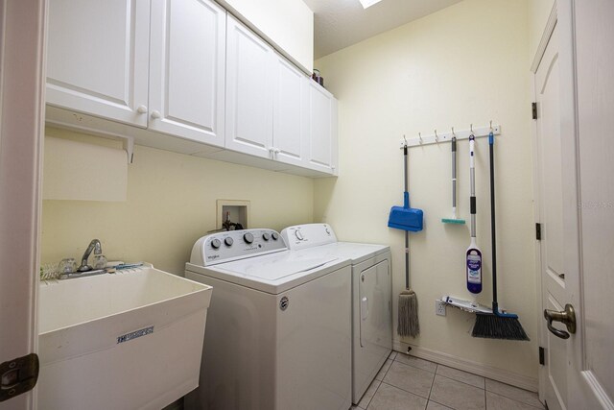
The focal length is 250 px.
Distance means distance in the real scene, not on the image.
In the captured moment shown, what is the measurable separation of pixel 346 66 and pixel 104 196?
2.29m

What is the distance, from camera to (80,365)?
0.64 m

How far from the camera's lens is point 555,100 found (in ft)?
4.20

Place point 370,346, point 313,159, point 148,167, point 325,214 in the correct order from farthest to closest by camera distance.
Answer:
point 325,214 → point 313,159 → point 370,346 → point 148,167

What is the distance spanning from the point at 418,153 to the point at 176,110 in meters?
1.78

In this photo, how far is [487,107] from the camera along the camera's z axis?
6.01 ft

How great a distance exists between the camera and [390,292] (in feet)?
6.97

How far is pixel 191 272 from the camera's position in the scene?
1379 mm

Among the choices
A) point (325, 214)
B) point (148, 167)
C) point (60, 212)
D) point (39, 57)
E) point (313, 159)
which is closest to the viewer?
point (39, 57)

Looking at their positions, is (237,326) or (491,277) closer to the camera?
(237,326)

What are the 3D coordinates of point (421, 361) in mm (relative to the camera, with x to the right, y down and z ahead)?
(912, 1244, 1999)

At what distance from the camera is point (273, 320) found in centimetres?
101

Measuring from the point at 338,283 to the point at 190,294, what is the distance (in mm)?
800

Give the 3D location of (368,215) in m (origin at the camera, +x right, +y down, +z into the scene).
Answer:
(0.57, 0.10, 2.31)

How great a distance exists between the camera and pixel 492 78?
5.97ft

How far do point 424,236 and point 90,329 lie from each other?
206cm

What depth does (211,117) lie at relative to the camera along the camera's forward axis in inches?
51.4

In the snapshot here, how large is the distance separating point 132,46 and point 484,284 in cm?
246

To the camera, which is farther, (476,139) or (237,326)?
(476,139)

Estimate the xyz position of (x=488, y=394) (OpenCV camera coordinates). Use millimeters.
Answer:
(1183, 1230, 1636)

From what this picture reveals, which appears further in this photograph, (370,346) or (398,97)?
(398,97)

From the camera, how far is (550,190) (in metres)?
1.38

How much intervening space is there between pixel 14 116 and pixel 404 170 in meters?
2.14
